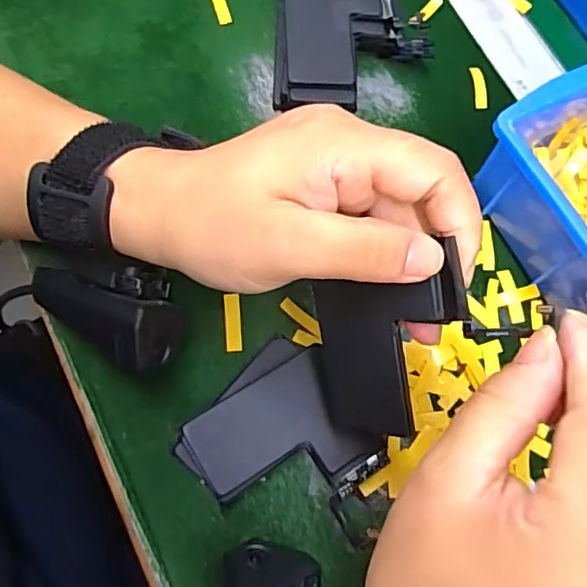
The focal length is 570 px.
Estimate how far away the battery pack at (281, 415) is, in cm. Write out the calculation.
Edge pixels: (183, 460), (318, 365)
Real size ~ 7.5 cm
Size in pixels = sqrt((318 - 183)**2 + (460 - 365)**2) = 165 px
Distance = focal length * real size / size in pixels = 570 * 7.5 / 165 = 25.9 cm
